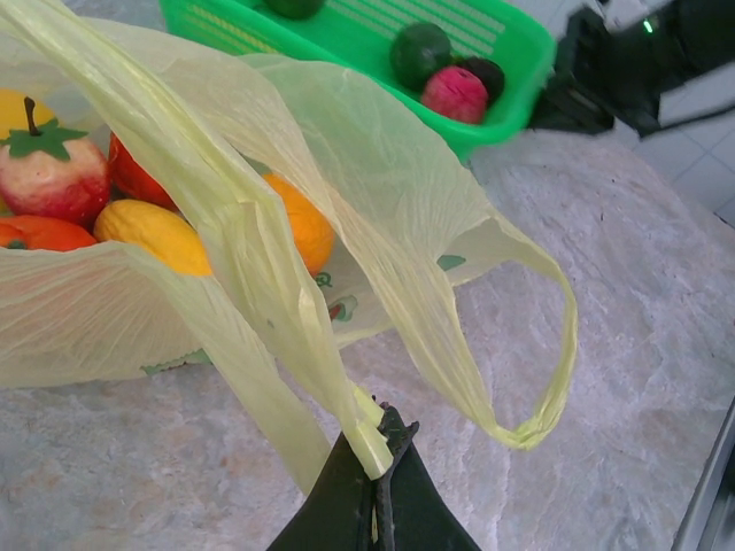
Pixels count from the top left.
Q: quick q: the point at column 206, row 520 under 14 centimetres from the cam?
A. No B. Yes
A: A
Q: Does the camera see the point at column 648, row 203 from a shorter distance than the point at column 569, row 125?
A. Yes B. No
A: B
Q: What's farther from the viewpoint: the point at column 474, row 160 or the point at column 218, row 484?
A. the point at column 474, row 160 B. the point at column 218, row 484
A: A
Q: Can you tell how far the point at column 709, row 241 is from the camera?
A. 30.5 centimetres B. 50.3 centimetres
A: B
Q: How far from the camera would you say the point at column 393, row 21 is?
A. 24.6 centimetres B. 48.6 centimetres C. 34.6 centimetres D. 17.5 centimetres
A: B
